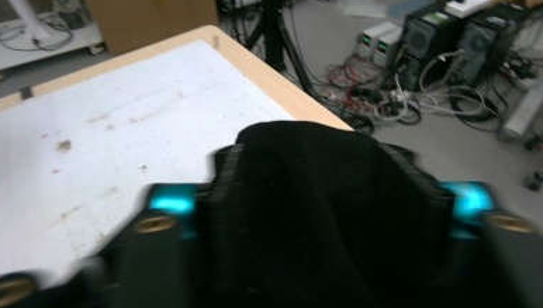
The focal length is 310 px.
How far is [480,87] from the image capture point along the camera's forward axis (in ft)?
5.14

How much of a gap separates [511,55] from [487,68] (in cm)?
39.5

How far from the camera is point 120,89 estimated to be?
0.61 meters

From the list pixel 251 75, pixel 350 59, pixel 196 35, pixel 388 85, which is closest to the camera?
pixel 251 75

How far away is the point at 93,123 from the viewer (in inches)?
21.54

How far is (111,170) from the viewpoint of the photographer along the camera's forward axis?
0.47 metres

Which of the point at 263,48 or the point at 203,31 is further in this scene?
the point at 263,48

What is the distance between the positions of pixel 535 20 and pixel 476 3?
104.8 centimetres

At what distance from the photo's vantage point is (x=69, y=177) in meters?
0.47

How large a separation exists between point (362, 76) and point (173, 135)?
1.43 meters

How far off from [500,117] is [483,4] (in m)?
0.54

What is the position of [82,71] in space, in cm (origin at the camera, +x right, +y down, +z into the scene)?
(-42.4, -18.6, 69.0)

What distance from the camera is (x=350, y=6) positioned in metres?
2.32

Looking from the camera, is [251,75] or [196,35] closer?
[251,75]

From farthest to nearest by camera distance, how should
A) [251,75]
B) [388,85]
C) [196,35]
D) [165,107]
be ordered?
[388,85] → [196,35] → [251,75] → [165,107]

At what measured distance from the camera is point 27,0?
1902mm

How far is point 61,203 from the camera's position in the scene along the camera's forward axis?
435 millimetres

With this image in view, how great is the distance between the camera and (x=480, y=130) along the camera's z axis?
1.40m

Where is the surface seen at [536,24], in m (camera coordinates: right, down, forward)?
(1.756, -0.858, 1.963)

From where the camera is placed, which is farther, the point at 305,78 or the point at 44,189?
the point at 305,78

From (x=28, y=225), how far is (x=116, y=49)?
1.84m

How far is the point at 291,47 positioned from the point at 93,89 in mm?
1114

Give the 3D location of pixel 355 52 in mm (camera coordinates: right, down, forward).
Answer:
(514, -622, 1856)
